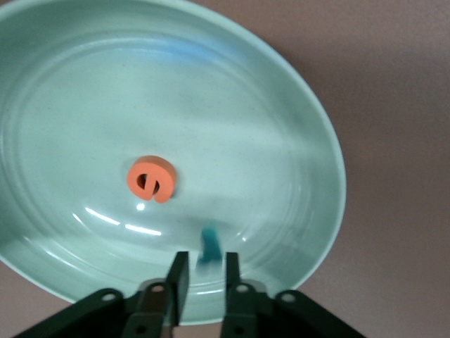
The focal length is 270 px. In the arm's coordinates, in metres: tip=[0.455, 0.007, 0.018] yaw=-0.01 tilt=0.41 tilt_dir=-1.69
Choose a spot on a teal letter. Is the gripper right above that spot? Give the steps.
Teal letter: at (209, 246)
Where the gripper would land: (211, 249)
Gap right in the image ≈ 0.000 m
Gap up in the image ≈ 0.003 m
Image right, in the arm's axes = (cos(yaw), sin(yaw)) = (cos(-0.01), sin(-0.01)) = (1.000, -0.010)
Image up, in the arm's axes = (-sin(yaw), cos(yaw)) = (0.010, 1.000)
Move = gap right × image right + gap up × image up = 0.000 × (1.000, -0.010) + 0.003 × (0.010, 1.000) = (0.000, 0.003) m
Target = tip + move = (0.455, 0.007) + (0.000, 0.003) = (0.455, 0.010) m
Length of the move = √(0.000² + 0.003²) = 0.003 m
Lined up (within 0.02 m)? 0.003 < 0.02, so yes
